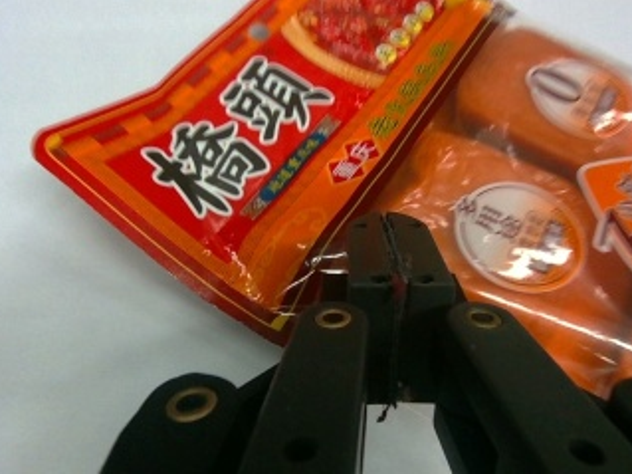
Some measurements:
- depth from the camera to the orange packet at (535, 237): 0.114 metres.
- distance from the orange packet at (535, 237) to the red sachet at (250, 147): 0.091 metres.
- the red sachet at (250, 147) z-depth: 0.142 metres.
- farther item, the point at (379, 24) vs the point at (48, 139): The point at (379, 24).
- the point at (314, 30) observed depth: 0.168 metres.
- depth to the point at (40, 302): 0.124 metres.
